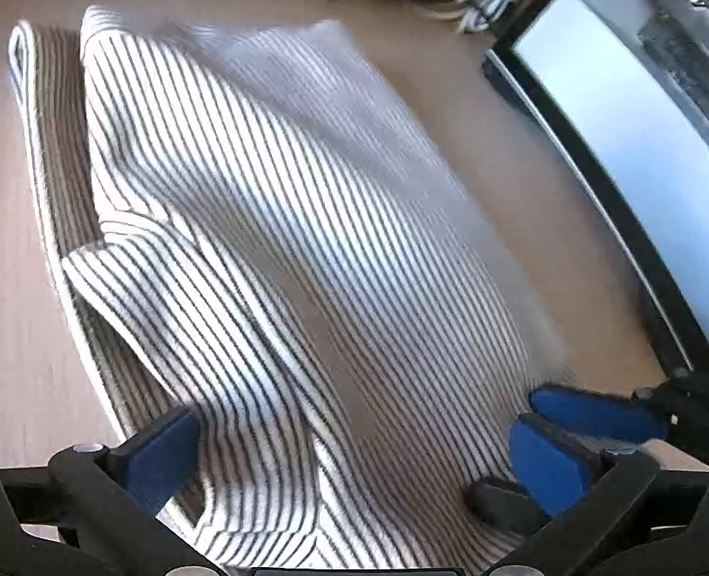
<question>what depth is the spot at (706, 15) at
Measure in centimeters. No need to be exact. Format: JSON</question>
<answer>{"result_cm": 31}</answer>
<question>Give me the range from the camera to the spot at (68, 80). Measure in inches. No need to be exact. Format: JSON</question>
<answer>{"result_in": 7}</answer>
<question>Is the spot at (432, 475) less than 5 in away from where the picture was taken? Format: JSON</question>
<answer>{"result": false}</answer>
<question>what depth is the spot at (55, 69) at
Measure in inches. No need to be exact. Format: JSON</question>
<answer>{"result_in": 6}</answer>
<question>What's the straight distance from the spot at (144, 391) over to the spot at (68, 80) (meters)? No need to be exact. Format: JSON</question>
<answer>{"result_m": 0.11}</answer>
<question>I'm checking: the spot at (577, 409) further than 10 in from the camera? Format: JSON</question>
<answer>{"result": false}</answer>
